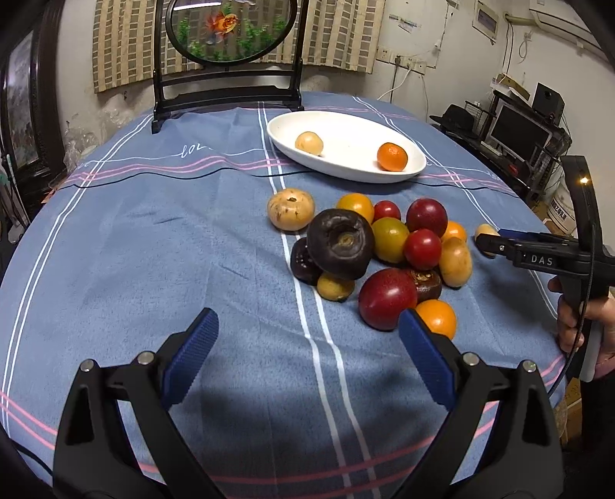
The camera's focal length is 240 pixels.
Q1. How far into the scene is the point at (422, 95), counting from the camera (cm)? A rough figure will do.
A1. Roughly 112 centimeters from the viewpoint.

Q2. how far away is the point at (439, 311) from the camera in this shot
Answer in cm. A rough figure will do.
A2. Looks like 14 centimeters.

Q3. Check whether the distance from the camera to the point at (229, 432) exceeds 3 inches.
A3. yes

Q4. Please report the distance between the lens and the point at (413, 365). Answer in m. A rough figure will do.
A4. It's about 0.13 meters away.

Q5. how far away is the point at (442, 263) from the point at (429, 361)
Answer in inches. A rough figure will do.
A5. About 5 inches.

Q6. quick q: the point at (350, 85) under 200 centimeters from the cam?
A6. yes

